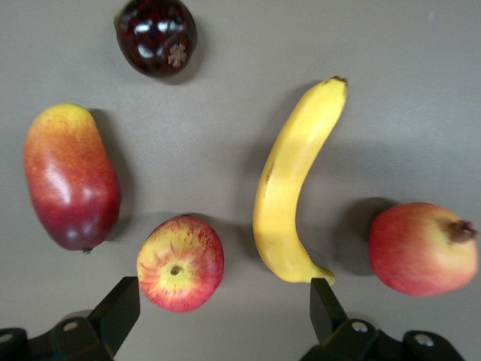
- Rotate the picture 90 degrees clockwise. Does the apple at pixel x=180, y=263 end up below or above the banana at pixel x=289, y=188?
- Above.
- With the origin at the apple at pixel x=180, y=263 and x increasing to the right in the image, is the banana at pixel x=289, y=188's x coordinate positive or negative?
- Positive.
